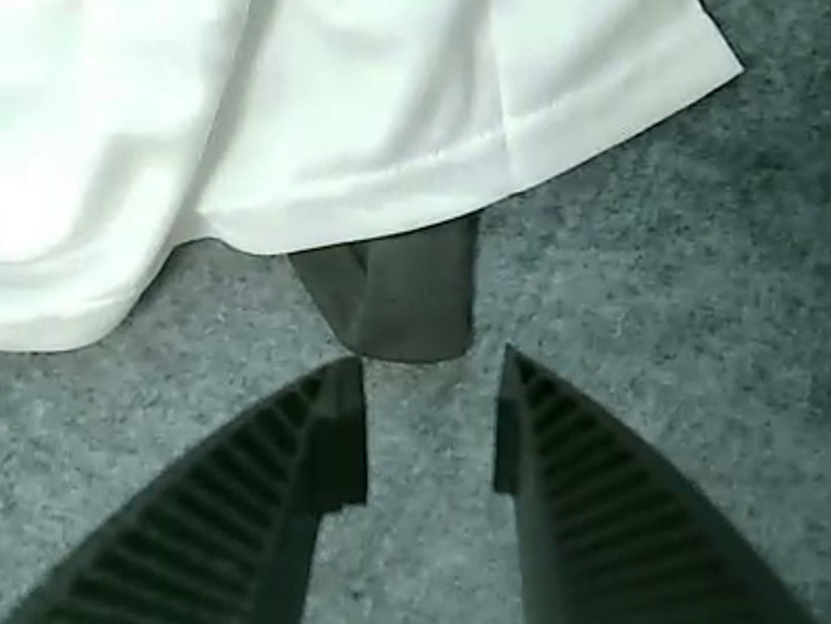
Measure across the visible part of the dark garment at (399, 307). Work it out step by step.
Real span ≈ 3.3 cm
Endpoints: (384, 239), (411, 361)
Span in the image = √((411 − 384)² + (361 − 239)²) = 125 px
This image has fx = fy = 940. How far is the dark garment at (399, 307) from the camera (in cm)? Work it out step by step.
Distance = focal length × real span ÷ span in the image = 940 × 3.3 ÷ 125 = 24.8 cm
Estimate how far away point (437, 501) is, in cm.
25.8
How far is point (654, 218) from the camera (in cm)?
24.6
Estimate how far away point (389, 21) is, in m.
0.212
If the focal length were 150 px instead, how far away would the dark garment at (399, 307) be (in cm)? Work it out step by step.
Distance = focal length × real span ÷ span in the image = 150 × 3.3 ÷ 125 = 4.0 cm
